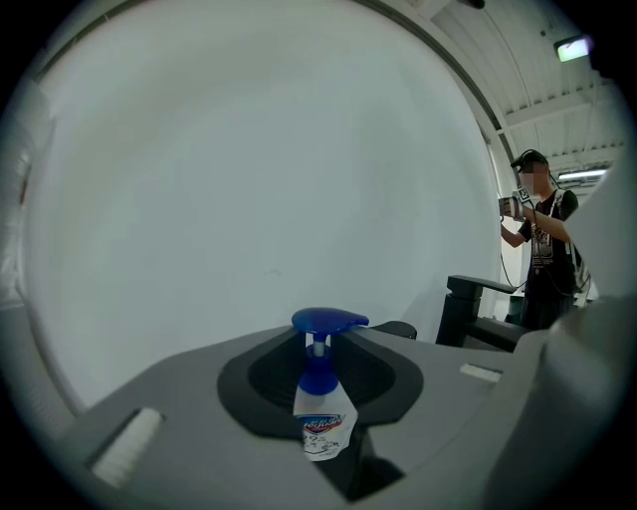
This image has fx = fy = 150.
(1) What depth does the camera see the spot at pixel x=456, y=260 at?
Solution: Depth: 9 inches.
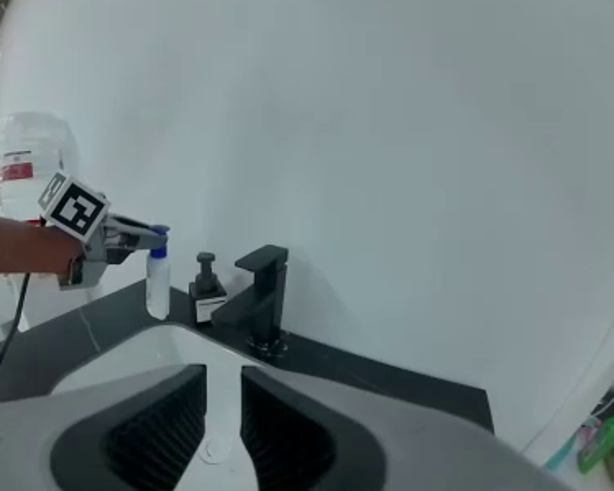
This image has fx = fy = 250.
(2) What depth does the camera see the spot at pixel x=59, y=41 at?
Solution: Depth: 18 inches.
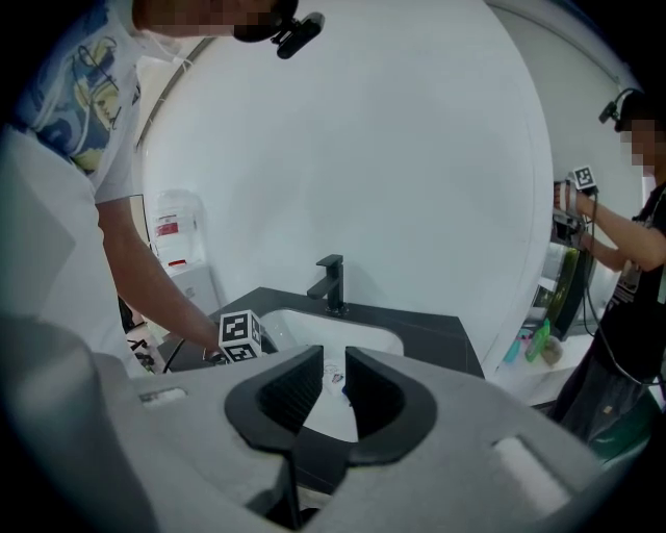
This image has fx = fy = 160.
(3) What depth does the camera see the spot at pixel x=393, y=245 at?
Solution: Depth: 17 inches.
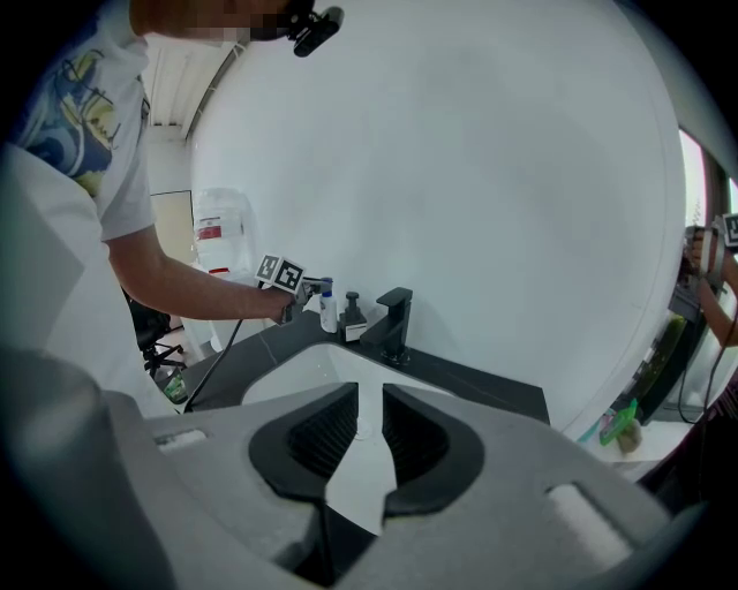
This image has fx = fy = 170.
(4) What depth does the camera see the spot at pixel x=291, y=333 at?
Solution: Depth: 20 inches.
